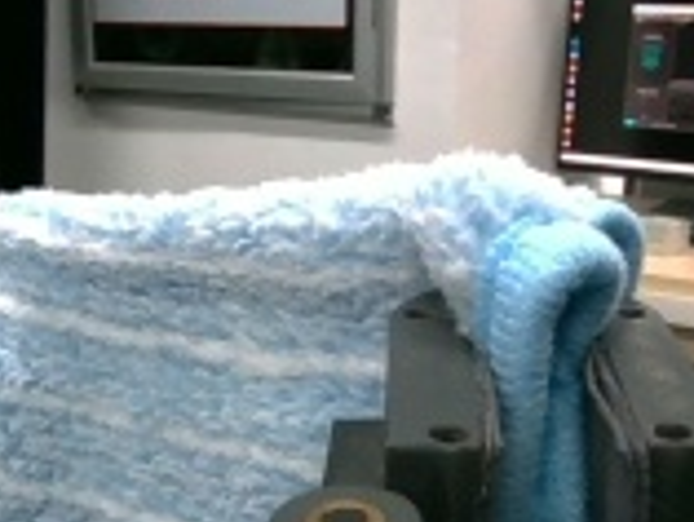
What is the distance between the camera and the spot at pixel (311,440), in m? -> 0.133 metres
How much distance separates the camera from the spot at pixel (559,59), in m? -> 1.712 metres
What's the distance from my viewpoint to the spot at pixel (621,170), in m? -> 1.706 metres
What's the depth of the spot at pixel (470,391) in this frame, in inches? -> 3.3 inches
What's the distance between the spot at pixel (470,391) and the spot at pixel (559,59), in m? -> 1.711 metres
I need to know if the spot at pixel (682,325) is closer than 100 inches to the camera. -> yep
